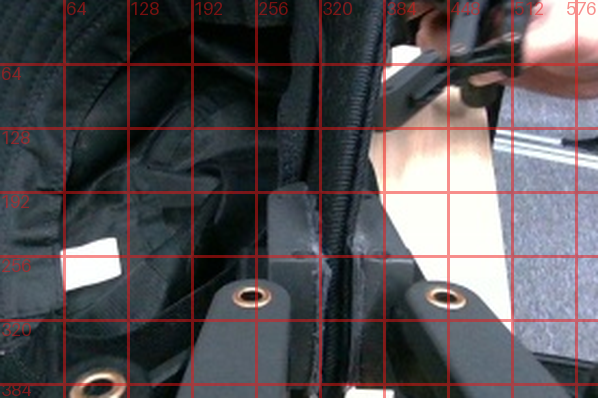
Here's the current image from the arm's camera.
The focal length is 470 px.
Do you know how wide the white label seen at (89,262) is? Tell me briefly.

Around 2.9 cm, I'd say.

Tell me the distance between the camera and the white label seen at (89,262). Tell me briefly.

Approximately 24.3 cm.

